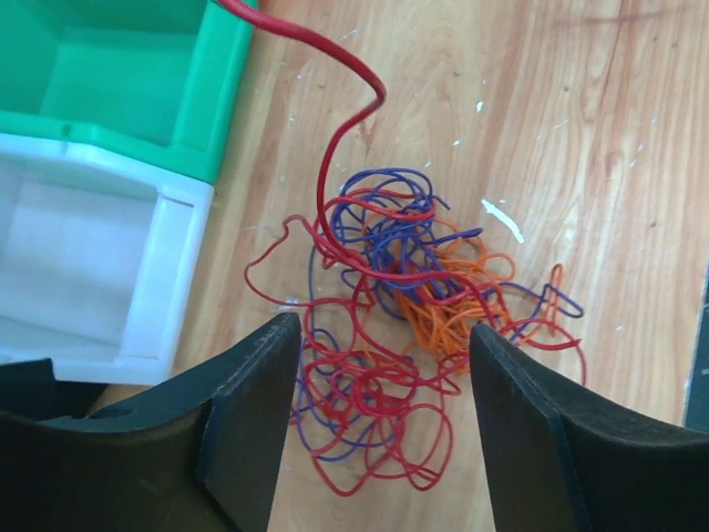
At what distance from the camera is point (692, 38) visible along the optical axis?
0.848ft

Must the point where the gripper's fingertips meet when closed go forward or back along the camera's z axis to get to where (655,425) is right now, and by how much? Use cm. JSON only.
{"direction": "back", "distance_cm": 7.8}

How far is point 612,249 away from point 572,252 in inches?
0.83

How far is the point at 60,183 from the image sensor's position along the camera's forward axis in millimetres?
343

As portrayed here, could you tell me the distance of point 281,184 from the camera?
31.0 cm

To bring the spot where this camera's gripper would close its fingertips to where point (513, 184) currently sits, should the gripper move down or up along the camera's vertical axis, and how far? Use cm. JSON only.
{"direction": "up", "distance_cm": 6.7}

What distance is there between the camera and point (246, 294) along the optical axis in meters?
0.306

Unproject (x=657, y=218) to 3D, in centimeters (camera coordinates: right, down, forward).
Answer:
(16.6, -2.6, 25.0)

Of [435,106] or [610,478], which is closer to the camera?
[610,478]

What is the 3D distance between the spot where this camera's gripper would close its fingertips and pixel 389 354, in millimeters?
132

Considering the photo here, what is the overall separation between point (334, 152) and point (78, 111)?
0.198 metres

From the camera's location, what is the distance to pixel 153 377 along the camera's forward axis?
0.275m

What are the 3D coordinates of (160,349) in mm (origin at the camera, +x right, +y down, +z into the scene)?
(-110, 48, 278)

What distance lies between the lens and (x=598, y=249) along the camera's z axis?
0.256 meters

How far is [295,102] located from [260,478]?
0.260 m

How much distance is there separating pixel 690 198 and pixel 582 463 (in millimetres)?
248

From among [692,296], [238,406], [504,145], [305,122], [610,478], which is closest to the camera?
[610,478]

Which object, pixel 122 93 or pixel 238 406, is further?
pixel 122 93

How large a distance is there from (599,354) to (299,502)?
0.189 m

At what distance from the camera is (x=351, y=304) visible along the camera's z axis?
0.284 metres

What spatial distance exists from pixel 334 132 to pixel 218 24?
0.092 m

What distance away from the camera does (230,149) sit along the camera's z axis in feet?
1.063

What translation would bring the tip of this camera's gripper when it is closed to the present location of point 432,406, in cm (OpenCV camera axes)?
(3.5, 5.9, 11.7)

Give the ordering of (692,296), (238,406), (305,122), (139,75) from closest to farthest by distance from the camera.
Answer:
(238,406)
(692,296)
(305,122)
(139,75)

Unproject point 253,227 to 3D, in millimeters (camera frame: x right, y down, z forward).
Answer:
(-64, -24, 311)

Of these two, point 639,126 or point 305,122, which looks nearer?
point 639,126

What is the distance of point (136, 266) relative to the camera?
328mm
